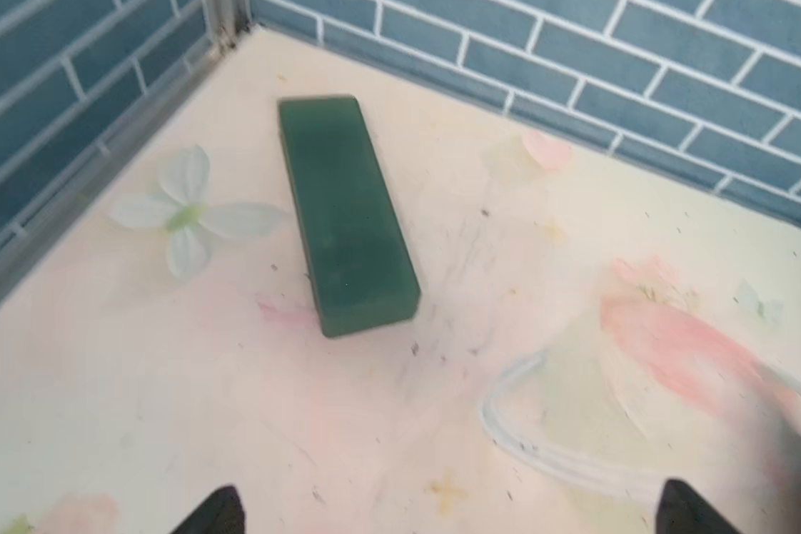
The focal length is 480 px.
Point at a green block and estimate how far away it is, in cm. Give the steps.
Location: (348, 217)
Endpoints: (297, 221), (390, 198)
Apparent span = √((390 − 297)² + (221 − 198)²) = 96 px
True span ≈ 7.0 cm
Depth = focal length × true span ÷ apparent span = 480 × 7.0 ÷ 96 = 35.0 cm
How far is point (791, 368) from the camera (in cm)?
39.6
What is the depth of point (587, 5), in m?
0.43
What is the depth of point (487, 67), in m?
0.51
